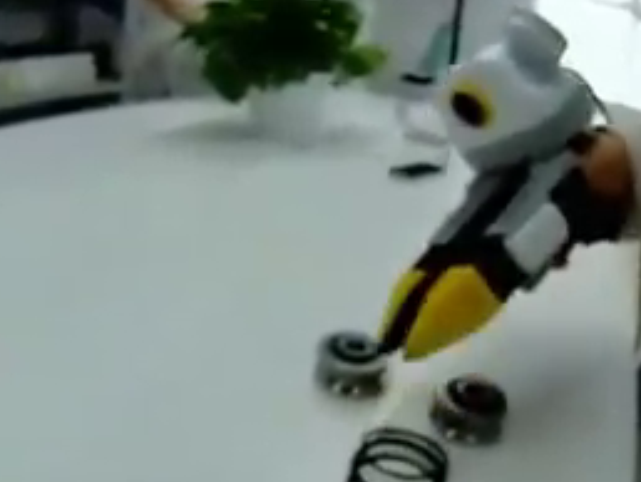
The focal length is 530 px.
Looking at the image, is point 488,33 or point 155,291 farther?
point 488,33

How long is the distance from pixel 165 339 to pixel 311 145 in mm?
652

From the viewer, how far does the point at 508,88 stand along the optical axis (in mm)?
256

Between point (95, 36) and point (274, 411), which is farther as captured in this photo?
point (95, 36)

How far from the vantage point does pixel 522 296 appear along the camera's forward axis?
1.392ft

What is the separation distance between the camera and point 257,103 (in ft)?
3.038

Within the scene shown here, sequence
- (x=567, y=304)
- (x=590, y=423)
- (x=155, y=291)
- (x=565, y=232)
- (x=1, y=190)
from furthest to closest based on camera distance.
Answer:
1. (x=1, y=190)
2. (x=567, y=304)
3. (x=155, y=291)
4. (x=590, y=423)
5. (x=565, y=232)

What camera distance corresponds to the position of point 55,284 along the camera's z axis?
0.364 meters

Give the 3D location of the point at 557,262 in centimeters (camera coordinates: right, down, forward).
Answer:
(13.9, 0.9, 28.8)

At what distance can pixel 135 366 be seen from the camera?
28.5 cm

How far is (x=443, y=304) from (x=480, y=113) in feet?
0.360

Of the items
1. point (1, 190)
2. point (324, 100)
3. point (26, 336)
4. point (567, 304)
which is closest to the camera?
point (26, 336)

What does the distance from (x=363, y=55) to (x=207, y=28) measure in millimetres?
267

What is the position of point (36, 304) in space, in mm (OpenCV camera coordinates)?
(-202, 39, 336)

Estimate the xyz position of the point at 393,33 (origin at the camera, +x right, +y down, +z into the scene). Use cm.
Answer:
(72.3, -210.0, 500.0)

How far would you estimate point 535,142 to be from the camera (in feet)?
0.865

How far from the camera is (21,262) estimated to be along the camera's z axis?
1.297 ft

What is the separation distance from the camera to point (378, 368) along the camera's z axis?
0.278 metres

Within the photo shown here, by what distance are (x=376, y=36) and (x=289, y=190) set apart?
4.928m

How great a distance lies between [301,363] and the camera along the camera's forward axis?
305 mm

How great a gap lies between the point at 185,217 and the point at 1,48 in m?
2.560

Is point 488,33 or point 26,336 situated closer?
point 26,336

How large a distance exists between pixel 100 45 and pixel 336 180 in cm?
256.4
